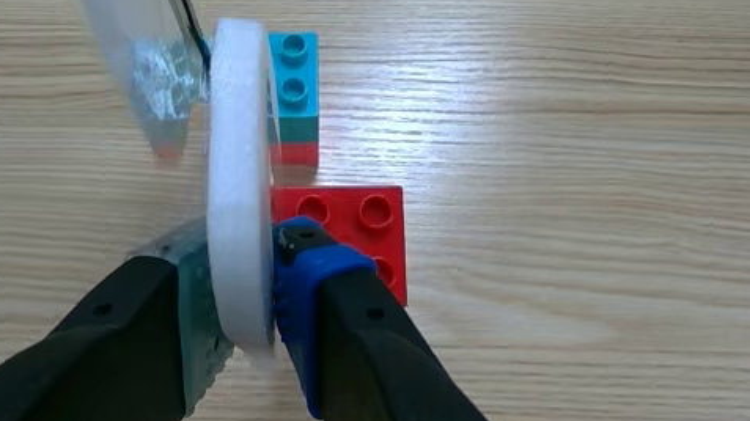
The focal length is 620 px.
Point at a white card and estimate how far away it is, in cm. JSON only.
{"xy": [239, 151], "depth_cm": 9.5}
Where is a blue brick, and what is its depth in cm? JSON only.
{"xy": [293, 82], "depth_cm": 20.3}
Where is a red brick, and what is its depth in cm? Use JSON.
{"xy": [345, 215], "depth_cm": 16.2}
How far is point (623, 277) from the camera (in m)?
0.229
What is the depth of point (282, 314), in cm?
11.3
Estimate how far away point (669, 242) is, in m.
0.233
